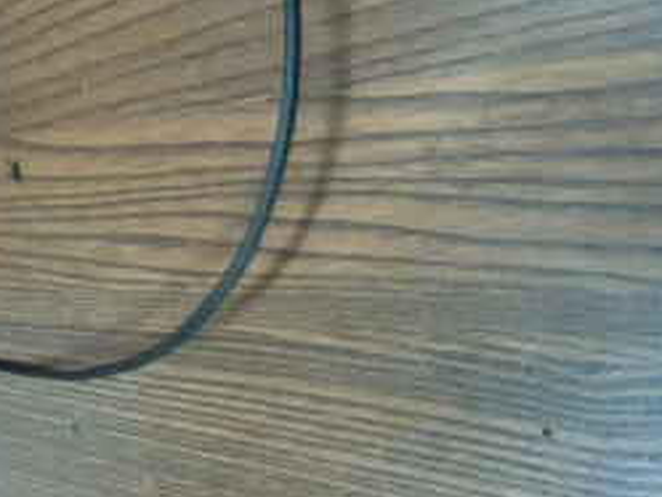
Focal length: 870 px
**Does pixel (118,150) lie farther from the camera than pixel (570,78)? Yes or no?**
yes

**Which is nearer to the camera, would you say: pixel (112,70) or pixel (9,426)? Use a full sentence.**
Between pixel (112,70) and pixel (9,426), the one closer to the camera is pixel (112,70).

**closest to cam between pixel (320,461) and pixel (636,283)? Use a full sentence.**
In this photo, of pixel (320,461) and pixel (636,283), the one closer to the camera is pixel (636,283).

**the depth at pixel (301,341)? Use a full sentence.**
Seen from the camera, pixel (301,341) lies at a depth of 0.262 m.

